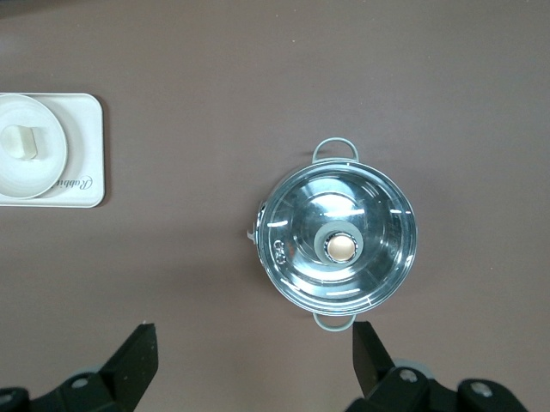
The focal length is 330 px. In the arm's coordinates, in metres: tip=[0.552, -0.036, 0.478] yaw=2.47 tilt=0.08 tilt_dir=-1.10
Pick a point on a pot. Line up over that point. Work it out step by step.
Pot: pixel (333, 235)
Spot straight below the gripper: (286, 223)
Gap right in the picture ≈ 0.069 m
Gap up in the picture ≈ -0.004 m
Picture right, in the arm's axes = (cos(yaw), sin(yaw)) = (cos(2.47), sin(2.47)) = (-0.783, 0.622)
Picture up, in the arm's axes = (-sin(yaw), cos(yaw)) = (-0.622, -0.783)
Move = gap right * picture right + gap up * picture up = 0.069 * (-0.783, 0.622) + (-0.004) * (-0.622, -0.783) = (-0.052, 0.046) m
New position = tip + move = (0.552, -0.036) + (-0.052, 0.046) = (0.500, 0.010) m
Distance to move = sqrt((-0.052)^2 + 0.046^2) = 0.069 m
Already lined up (within 0.02 m)? 0.069 >= 0.02, so no
